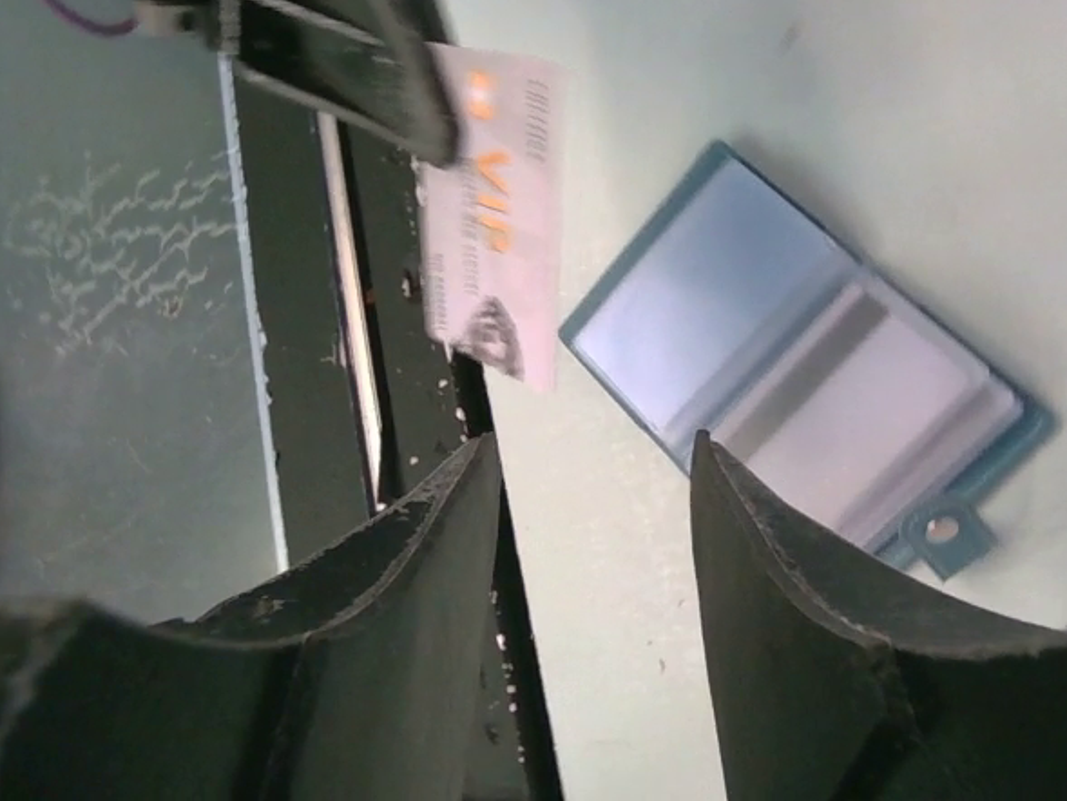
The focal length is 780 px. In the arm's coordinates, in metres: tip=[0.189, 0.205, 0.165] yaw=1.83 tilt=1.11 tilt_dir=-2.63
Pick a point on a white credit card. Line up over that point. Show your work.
White credit card: pixel (490, 202)
Spot straight below the gripper: (781, 470)
Offset right in the picture ≈ -0.044 m
Offset up in the picture ≈ 0.068 m
Picture right, in the arm's axes = (cos(yaw), sin(yaw)) = (cos(1.83), sin(1.83)) = (-0.256, 0.967)
Picture up, in the arm's axes = (-sin(yaw), cos(yaw)) = (-0.967, -0.256)
Move = offset right * picture right + offset up * picture up = -0.044 * (-0.256, 0.967) + 0.068 * (-0.967, -0.256) = (-0.054, -0.060) m
New position = tip + move = (0.189, 0.205) + (-0.054, -0.060) = (0.135, 0.145) m
Distance to move = sqrt((-0.054)^2 + (-0.060)^2) = 0.081 m
Lined up to begin with (within 0.02 m)? 0.081 >= 0.02, so no
